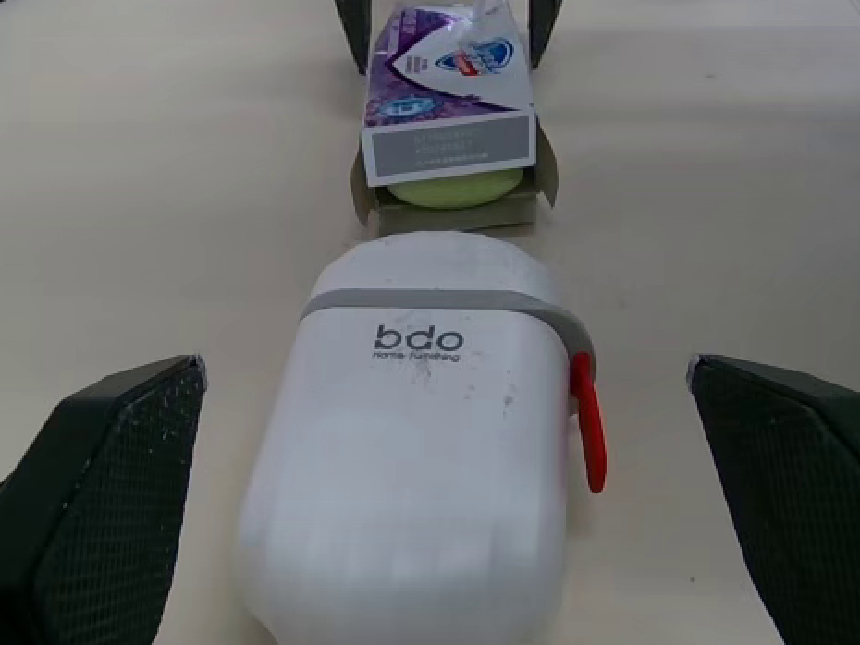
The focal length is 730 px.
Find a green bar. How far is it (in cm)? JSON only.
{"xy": [452, 187], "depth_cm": 23.9}
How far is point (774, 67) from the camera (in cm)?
30.2
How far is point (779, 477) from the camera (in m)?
0.081
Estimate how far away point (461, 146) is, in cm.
23.0
